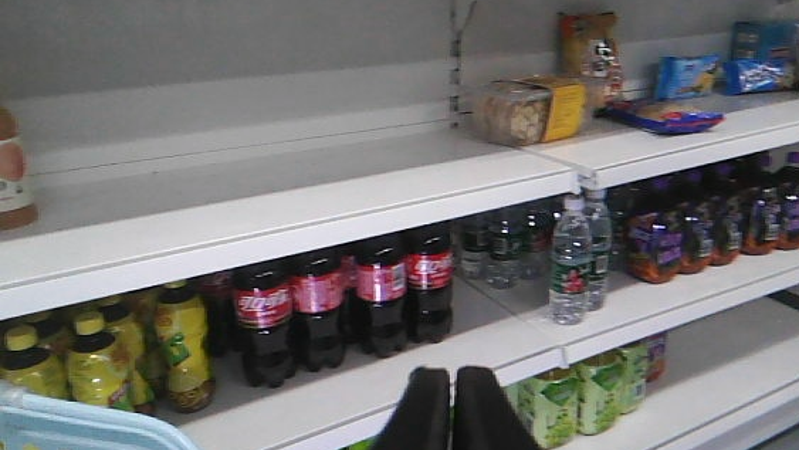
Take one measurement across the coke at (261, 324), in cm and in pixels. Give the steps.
Real size: about 6.7 cm
Endpoints: (239, 328), (288, 321)
Size in the image = sqrt((288 - 239)^2 + (328 - 321)^2) = 49 px
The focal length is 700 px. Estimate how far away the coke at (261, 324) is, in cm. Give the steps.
Distance = focal length * real size / size in the image = 700 * 6.7 / 49 = 95.7 cm
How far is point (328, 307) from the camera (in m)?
1.030
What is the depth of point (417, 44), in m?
1.197
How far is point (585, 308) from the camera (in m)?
1.195
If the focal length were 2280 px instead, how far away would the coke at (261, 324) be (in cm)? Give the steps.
Distance = focal length * real size / size in the image = 2280 * 6.7 / 49 = 311.8 cm
